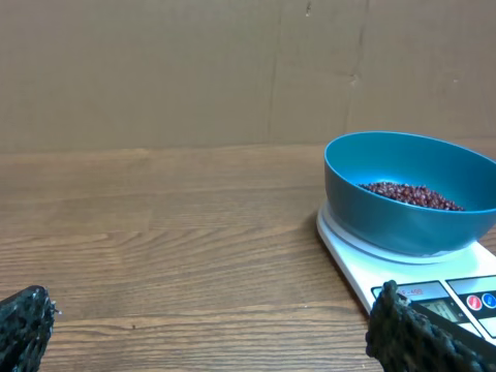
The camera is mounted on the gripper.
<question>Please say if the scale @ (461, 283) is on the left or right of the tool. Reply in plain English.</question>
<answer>With the gripper as reference, the scale sits to the right.</answer>
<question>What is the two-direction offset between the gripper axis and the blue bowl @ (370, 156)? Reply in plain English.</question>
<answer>To center the blue bowl @ (370, 156) on the tool axis, the gripper moves 18.5 centimetres right and 7.1 centimetres down.</answer>
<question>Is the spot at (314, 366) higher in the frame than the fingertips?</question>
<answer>No.</answer>
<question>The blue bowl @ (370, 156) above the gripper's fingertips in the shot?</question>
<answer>Yes.</answer>
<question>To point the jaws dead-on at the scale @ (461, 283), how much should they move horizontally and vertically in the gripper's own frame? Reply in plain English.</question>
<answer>To line the gripper up with the scale @ (461, 283) in its own frame, it should move 22.2 centimetres right and 13.8 centimetres down.</answer>
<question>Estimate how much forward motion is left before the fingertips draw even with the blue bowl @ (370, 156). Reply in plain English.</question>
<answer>Along the gripper's pointing direction, the blue bowl lies ahead of the fingertips by 30.5 centimetres.</answer>
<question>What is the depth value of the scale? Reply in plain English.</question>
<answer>The distance from the camera to the scale is 30.0 centimetres.</answer>
